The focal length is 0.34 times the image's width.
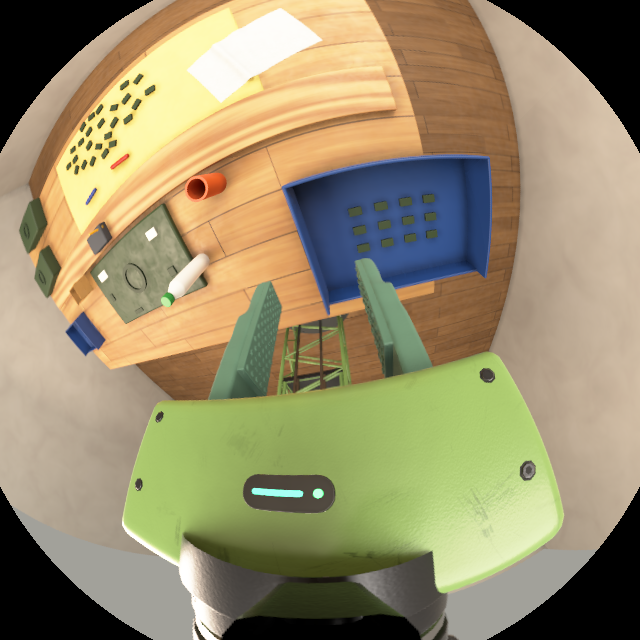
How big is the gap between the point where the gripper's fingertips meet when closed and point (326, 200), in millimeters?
428

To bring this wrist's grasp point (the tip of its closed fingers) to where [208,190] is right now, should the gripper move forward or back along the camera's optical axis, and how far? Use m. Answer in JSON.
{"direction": "forward", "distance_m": 0.218}

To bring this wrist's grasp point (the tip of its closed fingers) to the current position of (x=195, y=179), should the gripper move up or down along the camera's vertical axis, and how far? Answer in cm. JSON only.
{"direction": "up", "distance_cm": 28.0}

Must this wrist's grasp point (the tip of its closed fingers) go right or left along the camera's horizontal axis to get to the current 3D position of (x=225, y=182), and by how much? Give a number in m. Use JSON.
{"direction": "left", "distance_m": 0.234}

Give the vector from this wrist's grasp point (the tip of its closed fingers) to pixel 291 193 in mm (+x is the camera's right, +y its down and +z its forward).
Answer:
(-60, -248, 274)

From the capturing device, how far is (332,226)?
524 mm

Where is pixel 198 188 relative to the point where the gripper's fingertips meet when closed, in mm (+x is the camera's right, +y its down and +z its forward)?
(-287, -285, 251)

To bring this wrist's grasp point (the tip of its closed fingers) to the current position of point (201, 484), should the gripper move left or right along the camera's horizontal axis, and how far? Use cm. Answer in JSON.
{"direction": "left", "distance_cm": 2.5}

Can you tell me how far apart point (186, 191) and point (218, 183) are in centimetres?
8.0

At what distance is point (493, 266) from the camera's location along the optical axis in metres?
1.35

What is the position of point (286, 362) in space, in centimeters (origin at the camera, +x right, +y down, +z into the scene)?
(-31.9, 40.5, 202.7)

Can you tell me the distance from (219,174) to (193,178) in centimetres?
9.6

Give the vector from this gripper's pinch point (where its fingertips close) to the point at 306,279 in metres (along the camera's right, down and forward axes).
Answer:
(-0.037, -0.091, 0.490)

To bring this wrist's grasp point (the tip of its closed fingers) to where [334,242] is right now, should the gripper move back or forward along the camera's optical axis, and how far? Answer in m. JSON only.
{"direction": "forward", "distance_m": 0.409}

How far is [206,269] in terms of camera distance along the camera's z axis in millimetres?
597

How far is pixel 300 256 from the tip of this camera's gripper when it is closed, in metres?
0.47

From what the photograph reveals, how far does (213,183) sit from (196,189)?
5.5 centimetres

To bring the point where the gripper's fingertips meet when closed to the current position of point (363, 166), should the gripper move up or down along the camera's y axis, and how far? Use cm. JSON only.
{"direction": "up", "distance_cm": 26.5}

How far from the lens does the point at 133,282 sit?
1.899 feet

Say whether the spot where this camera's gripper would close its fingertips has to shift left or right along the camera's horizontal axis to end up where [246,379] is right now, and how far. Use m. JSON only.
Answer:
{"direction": "left", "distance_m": 0.028}
